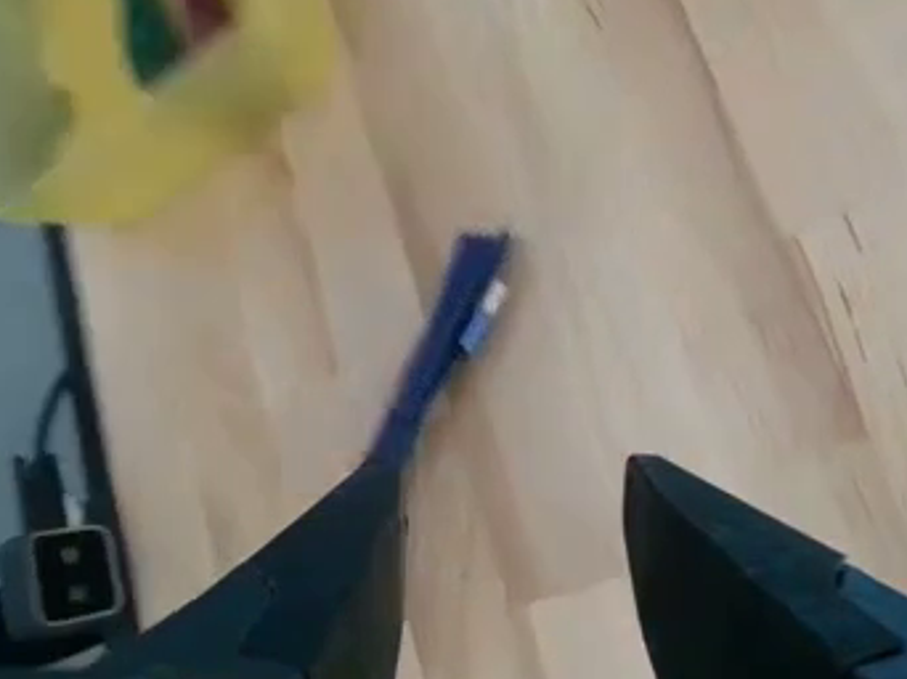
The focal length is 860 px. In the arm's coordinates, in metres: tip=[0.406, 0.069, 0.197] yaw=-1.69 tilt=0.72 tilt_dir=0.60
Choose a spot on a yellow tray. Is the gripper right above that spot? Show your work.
Yellow tray: pixel (88, 147)
Where the gripper would land: (789, 483)
Error right in the image ~ -0.270 m
Error up in the image ~ 0.147 m
Image right, in the arm's axes = (cos(yaw), sin(yaw)) = (cos(-1.69), sin(-1.69)) = (-0.119, -0.993)
Image up, in the arm's axes = (-sin(yaw), cos(yaw)) = (0.993, -0.119)
Move = error right * image right + error up * image up = -0.270 * (-0.119, -0.993) + 0.147 * (0.993, -0.119) = (0.178, 0.251) m
Target = tip + move = (0.406, 0.069) + (0.178, 0.251) = (0.584, 0.320) m
Length of the move = sqrt(0.178**2 + 0.251**2) = 0.308 m
Lined up (within 0.02 m)? 0.308 >= 0.02, so no
